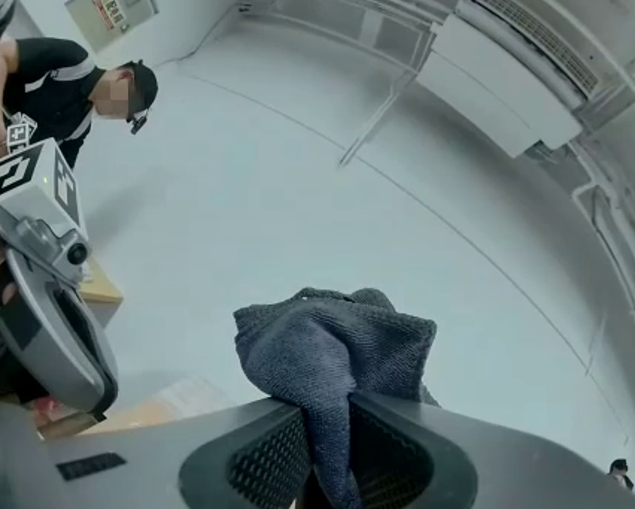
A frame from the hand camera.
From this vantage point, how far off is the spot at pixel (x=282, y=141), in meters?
Its depth is about 1.300 meters.
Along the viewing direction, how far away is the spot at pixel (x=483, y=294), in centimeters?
112.4 centimeters or so.
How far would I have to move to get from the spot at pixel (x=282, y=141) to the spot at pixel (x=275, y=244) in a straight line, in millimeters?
That's roughly 658 millimeters.
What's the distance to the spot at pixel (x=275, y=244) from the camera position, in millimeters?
I'd say 1118 millimeters.
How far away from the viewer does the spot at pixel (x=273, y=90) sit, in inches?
55.9 inches, roughly.
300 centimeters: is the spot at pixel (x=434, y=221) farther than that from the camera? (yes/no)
No
